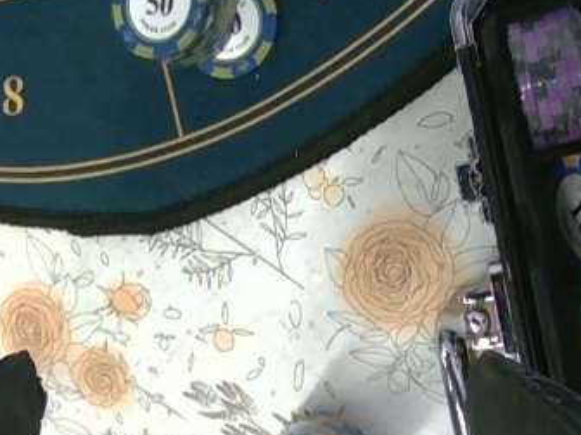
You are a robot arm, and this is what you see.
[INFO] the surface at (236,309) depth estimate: 12.0 inches
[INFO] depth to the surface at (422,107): 10.8 inches
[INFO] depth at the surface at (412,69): 10.7 inches
